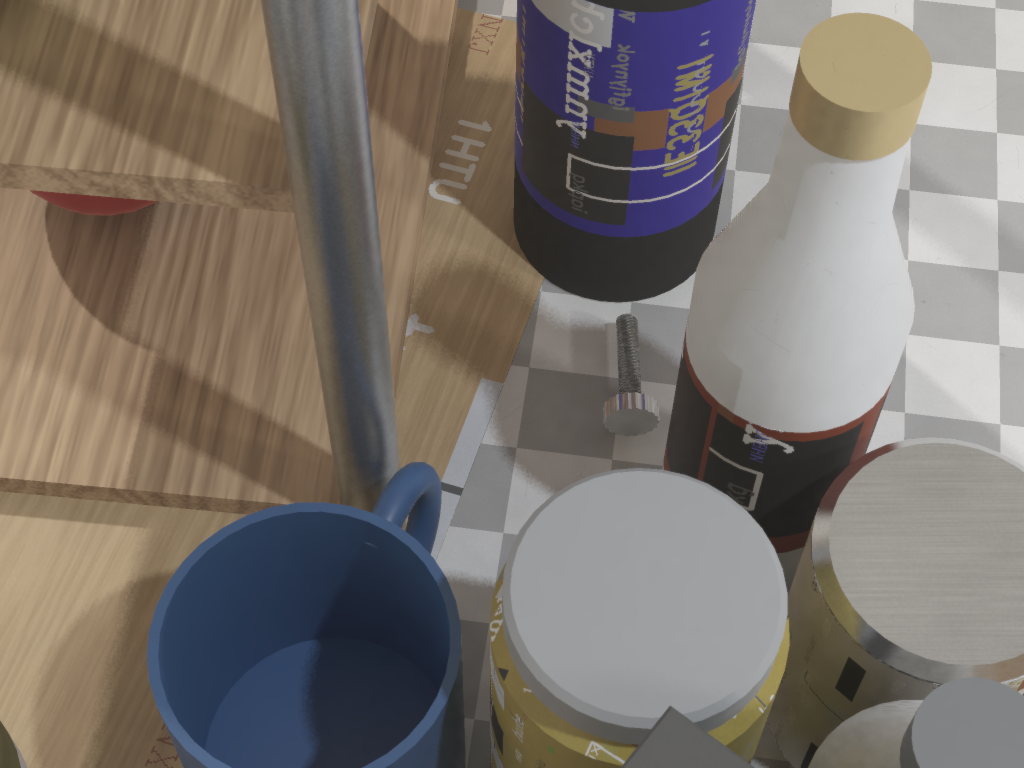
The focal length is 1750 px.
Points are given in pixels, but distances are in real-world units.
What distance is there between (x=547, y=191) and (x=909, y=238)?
0.487 feet

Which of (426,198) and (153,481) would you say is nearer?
(153,481)

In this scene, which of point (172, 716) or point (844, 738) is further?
point (172, 716)

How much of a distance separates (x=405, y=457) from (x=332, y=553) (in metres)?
0.10

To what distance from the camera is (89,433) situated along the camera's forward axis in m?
0.60

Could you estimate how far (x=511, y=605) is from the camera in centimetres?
42.9

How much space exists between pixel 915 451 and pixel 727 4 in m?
0.15

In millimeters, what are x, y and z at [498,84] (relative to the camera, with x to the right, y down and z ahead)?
(-5, -119, 696)

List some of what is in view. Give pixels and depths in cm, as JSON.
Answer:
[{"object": "mug", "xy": [315, 639], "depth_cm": 56.6}, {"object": "jar", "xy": [633, 622], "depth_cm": 42.7}]

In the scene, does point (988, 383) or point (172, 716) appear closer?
point (172, 716)

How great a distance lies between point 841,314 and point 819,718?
0.424 feet

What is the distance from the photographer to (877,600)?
460 millimetres

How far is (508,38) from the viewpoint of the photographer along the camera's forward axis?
70.9 centimetres

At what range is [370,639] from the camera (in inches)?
22.19

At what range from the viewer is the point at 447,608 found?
0.48m

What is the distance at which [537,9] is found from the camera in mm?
538

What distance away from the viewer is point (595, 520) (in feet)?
1.45

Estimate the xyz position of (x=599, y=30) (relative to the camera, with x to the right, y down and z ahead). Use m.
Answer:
(0.026, -0.106, 0.524)
